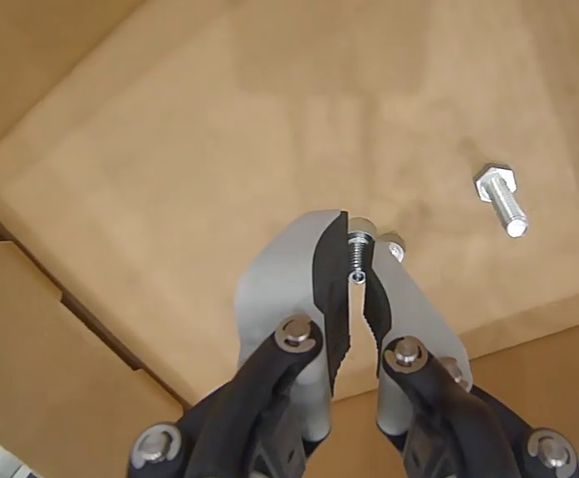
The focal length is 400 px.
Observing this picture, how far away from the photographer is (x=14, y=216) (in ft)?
0.696

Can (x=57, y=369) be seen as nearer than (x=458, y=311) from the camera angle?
No

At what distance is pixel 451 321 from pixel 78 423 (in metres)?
0.195

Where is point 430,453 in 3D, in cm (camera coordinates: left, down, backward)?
(-2.8, 4.3, -7.5)

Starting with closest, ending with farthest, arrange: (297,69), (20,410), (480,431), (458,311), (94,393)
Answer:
(480,431) < (297,69) < (458,311) < (20,410) < (94,393)

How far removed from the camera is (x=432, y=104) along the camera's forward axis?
13.7 cm

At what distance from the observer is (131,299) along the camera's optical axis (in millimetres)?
221

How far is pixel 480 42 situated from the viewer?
123 mm

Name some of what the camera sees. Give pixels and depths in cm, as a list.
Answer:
- small steel bolt (355, 257): 12.1 cm

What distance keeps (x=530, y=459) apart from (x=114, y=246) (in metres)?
0.194

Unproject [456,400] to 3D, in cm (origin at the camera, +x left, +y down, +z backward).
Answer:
(-3.3, 3.3, -7.5)

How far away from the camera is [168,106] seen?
165 millimetres

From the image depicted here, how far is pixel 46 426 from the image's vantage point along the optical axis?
20.5 cm

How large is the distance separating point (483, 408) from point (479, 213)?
0.318ft

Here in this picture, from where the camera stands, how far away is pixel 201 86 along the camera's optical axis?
0.157 meters

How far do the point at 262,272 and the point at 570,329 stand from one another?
157 millimetres

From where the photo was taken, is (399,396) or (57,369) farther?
(57,369)

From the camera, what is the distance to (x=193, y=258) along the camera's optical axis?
0.647ft
